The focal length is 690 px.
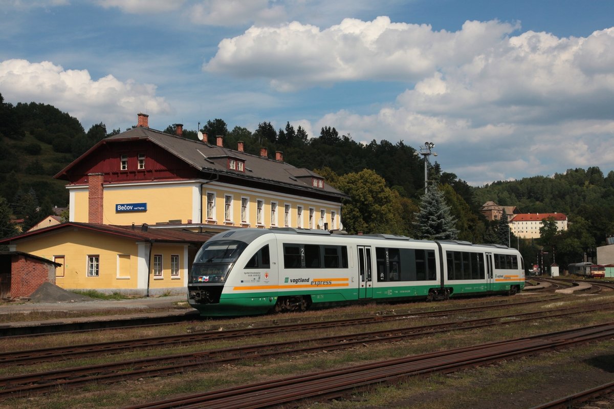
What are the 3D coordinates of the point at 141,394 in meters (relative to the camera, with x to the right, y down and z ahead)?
(-2.33, 2.68, 9.68)

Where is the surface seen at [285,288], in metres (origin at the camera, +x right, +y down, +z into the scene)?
(-0.69, 2.72, 22.30)

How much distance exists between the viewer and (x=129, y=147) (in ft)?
154

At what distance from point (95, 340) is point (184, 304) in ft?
40.6

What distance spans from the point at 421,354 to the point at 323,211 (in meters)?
46.4

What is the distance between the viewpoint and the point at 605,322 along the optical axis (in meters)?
20.2

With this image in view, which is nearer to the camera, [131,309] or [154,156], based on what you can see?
[131,309]

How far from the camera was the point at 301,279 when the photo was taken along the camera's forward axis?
22844 mm

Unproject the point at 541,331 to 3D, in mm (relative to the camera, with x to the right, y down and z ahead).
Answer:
(6115, 3321, 17906)

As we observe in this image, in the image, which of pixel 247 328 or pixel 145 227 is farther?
pixel 145 227

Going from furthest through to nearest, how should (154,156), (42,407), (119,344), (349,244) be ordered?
(154,156) → (349,244) → (119,344) → (42,407)

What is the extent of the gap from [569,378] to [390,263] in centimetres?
1560

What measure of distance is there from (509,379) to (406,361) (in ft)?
6.22

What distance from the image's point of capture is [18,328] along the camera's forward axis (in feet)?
59.7

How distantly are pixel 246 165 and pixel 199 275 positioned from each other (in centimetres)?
3175

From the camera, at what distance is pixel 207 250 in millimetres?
21703

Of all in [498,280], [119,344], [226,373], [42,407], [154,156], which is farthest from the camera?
[154,156]

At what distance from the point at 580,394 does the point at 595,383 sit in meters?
1.85

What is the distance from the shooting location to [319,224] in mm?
55406

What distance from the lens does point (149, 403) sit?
8469mm

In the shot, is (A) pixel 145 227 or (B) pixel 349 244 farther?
(A) pixel 145 227

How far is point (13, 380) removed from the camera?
10188mm

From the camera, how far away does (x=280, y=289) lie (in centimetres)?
2211
